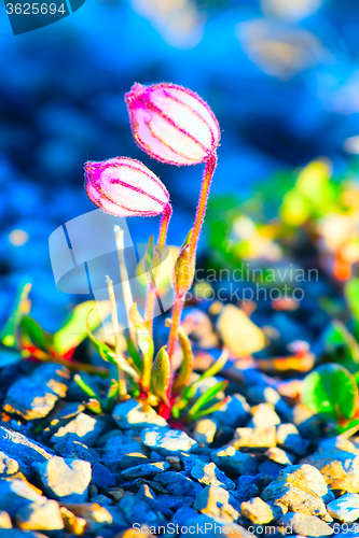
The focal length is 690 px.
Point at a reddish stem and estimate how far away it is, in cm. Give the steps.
Position in the image: (193, 253)
Endpoints: (167, 395), (215, 152)
Size in pixels = √((215 − 167)² + (395 − 152)²) = 248 px
Real size ≈ 4.3 cm
Depth = focal length × real size / size in pixels = 690 × 4.3 / 248 = 12.0 cm
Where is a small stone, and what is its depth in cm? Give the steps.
Position in the image: (300, 490)
Endpoints: (267, 485), (331, 496)
Size in pixels = √((331 − 267)² + (496 − 485)²) = 65 px
Real size ≈ 1.1 cm
Depth = focal length × real size / size in pixels = 690 × 1.1 / 65 = 11.7 cm
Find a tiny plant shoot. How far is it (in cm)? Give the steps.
Position in the image: (147, 197)
Endpoints: (160, 84), (160, 413)
Size in pixels = 413 − 84 = 329 px
Real size ≈ 5.7 cm
Depth = focal length × real size / size in pixels = 690 × 5.7 / 329 = 12.0 cm
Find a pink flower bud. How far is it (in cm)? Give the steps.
Position in the image: (173, 123)
Endpoints: (126, 94), (213, 151)
Size in pixels = √((213 − 126)² + (151 − 94)²) = 104 px
Real size ≈ 1.7 cm
Depth = focal length × real size / size in pixels = 690 × 1.7 / 104 = 11.3 cm
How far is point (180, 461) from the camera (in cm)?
12.3
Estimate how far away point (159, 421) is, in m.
0.134
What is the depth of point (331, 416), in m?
0.145
